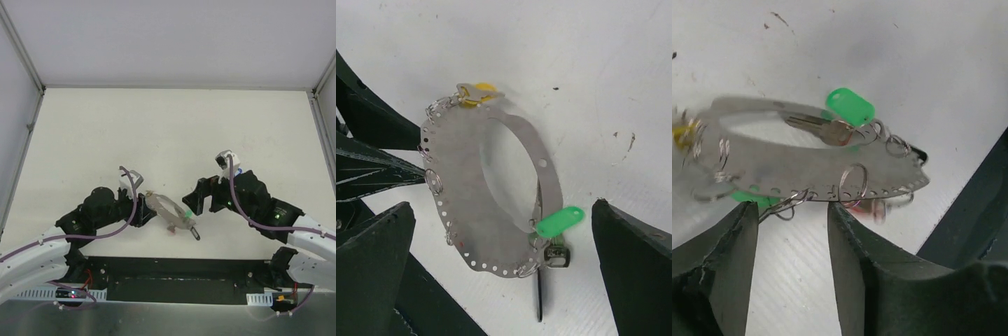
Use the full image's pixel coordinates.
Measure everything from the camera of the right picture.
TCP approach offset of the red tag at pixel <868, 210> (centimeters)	5.8
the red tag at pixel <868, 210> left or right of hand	right
